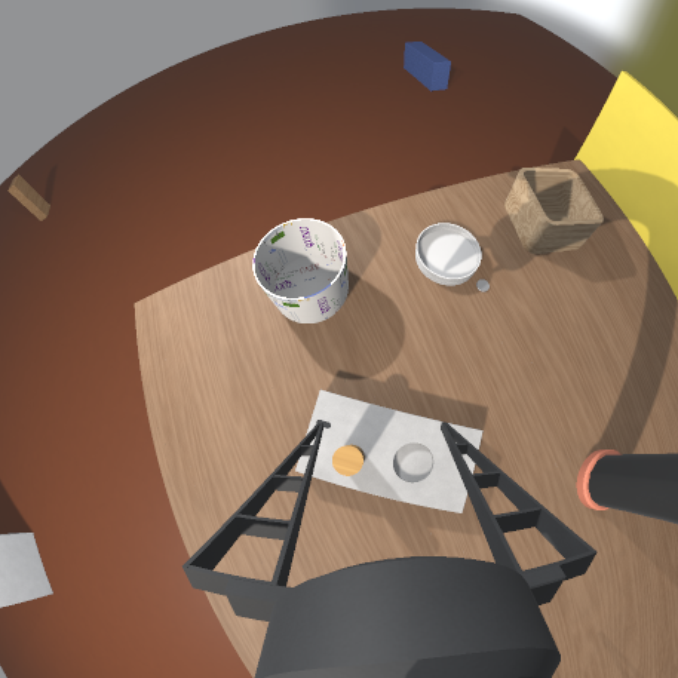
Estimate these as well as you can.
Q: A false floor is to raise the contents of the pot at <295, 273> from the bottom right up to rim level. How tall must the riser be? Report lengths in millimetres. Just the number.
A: 84
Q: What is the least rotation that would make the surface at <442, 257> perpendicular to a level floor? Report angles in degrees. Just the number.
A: 90
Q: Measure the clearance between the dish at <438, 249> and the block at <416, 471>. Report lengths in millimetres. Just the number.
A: 192
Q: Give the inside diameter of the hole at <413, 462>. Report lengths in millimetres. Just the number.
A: 47
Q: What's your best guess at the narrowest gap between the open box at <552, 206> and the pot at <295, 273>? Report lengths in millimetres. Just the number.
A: 289
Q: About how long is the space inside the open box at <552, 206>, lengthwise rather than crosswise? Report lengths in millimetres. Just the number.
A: 116
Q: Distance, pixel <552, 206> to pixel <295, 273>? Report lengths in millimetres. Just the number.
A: 470
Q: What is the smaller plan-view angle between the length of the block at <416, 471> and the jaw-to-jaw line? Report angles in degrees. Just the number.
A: 15
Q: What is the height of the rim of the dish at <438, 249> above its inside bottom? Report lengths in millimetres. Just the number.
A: 16
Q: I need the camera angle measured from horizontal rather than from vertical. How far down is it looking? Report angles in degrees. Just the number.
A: 72
